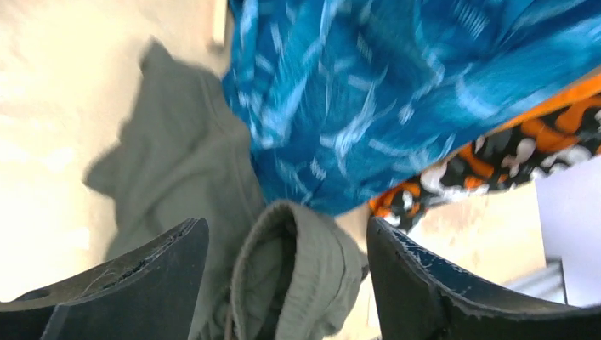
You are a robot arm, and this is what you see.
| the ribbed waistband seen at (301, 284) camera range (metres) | 0.264 |
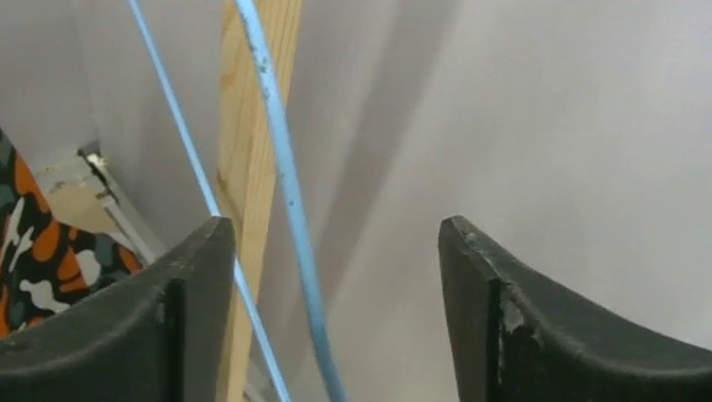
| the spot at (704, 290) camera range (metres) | 0.243 |
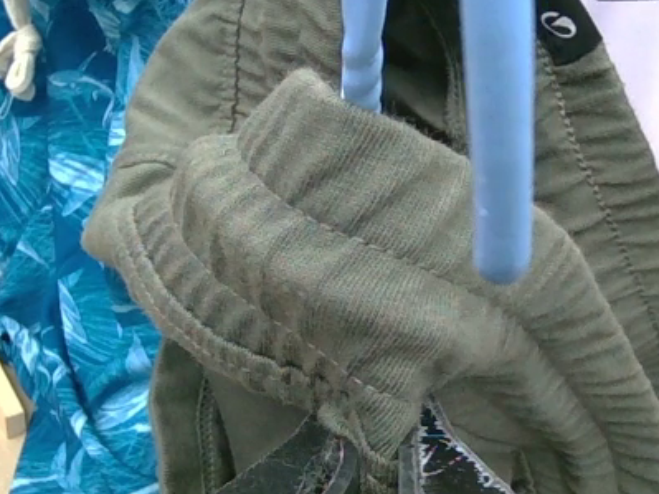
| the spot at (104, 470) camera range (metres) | 0.459 |
